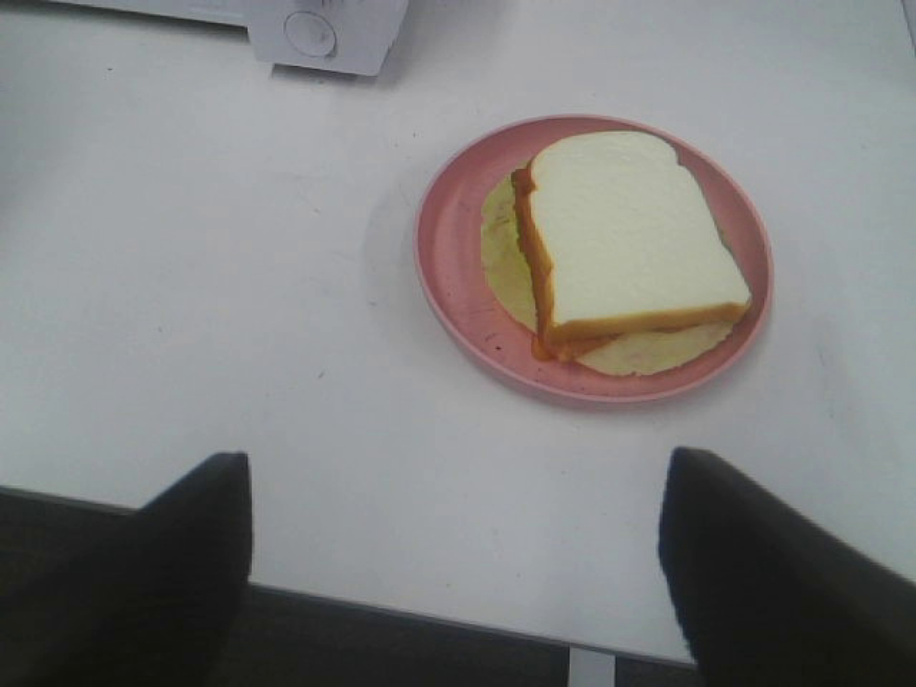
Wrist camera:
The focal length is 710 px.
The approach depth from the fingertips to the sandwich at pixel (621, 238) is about 282 millimeters.
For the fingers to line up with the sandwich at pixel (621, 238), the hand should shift 97 millimeters right.
